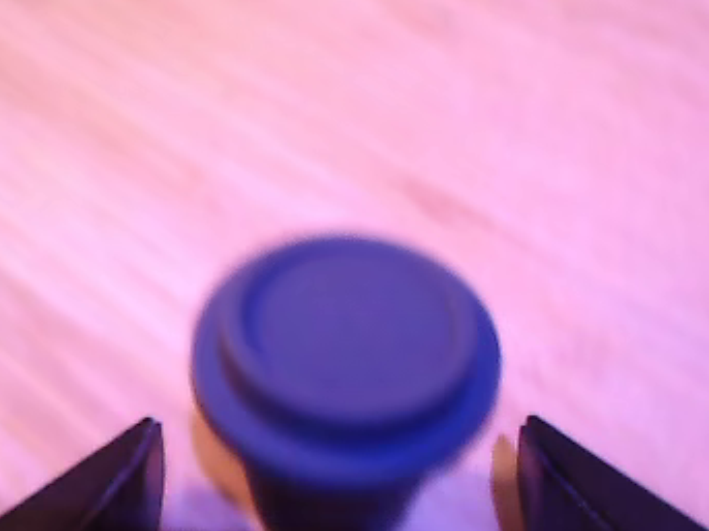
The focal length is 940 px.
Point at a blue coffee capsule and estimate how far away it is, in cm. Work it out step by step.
Position in the image: (346, 358)
Edges: (221, 284), (437, 467)
Apparent size = sqrt((437 - 221)**2 + (467 - 284)**2) = 283 px
True size ~ 3.3 cm
Depth = focal length * true size / apparent size = 940 * 3.3 / 283 = 11.0 cm
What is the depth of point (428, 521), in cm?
14.0
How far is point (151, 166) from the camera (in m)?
0.190
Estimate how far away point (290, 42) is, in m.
0.223
